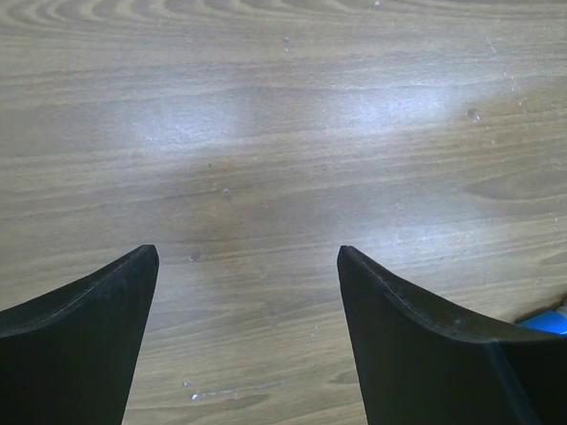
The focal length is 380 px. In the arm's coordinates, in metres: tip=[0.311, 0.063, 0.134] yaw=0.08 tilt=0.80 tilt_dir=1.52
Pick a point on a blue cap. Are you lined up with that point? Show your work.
Blue cap: pixel (551, 321)
Where the gripper would land if it went straight down: (231, 219)
Gap right in the picture ≈ 0.253 m
Gap up in the picture ≈ -0.085 m
Picture right, in the arm's axes = (cos(yaw), sin(yaw)) = (cos(0.08), sin(0.08)) = (0.997, 0.080)
Picture up, in the arm's axes = (-sin(yaw), cos(yaw)) = (-0.080, 0.997)
Move = gap right · picture right + gap up · picture up = 0.253 · (0.997, 0.080) + (-0.085) · (-0.080, 0.997) = (0.259, -0.065) m
Target = tip + move = (0.311, 0.063) + (0.259, -0.065) = (0.570, -0.002) m
Length of the move = √(0.259² + (-0.065)²) = 0.267 m
Lined up (within 0.02 m)? 0.267 ≥ 0.02, so no
